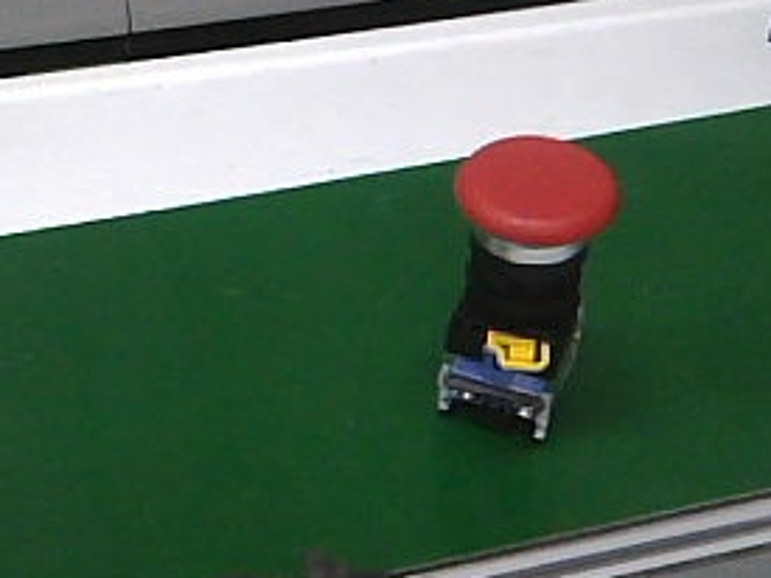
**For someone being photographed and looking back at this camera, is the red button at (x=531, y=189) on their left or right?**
Left.

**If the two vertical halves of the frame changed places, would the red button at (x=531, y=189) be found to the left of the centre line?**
Yes.

